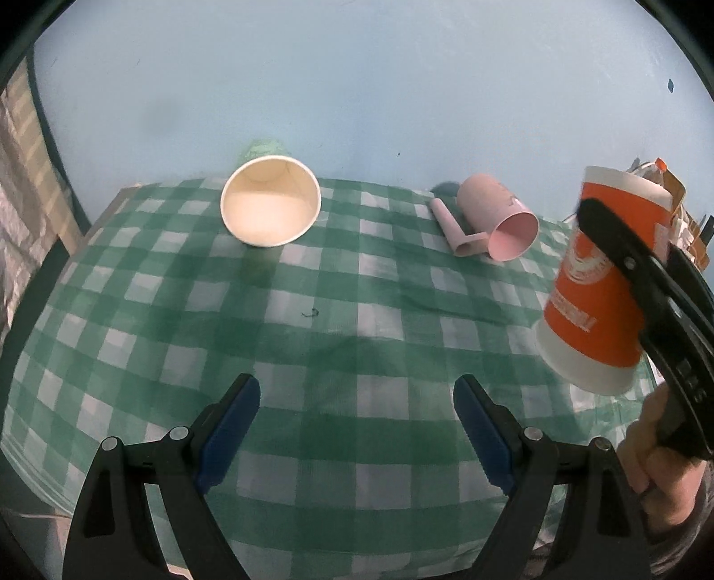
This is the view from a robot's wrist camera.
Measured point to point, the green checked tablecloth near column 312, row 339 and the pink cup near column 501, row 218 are 8.7 in apart.
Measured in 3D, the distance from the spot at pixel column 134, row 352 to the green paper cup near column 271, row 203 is 7.2 in.
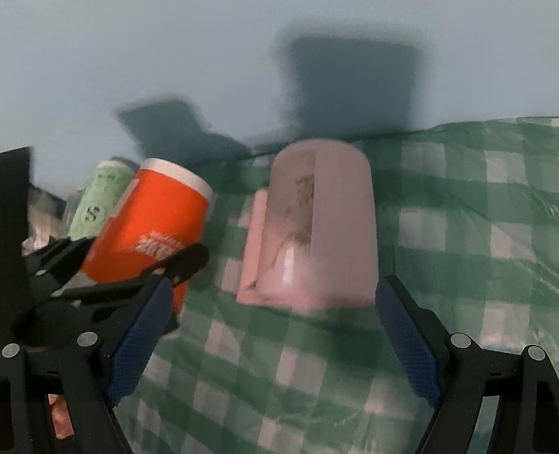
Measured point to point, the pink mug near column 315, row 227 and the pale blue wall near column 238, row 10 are 5.1 in apart.
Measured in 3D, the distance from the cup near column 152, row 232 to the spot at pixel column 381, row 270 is 5.9 in.
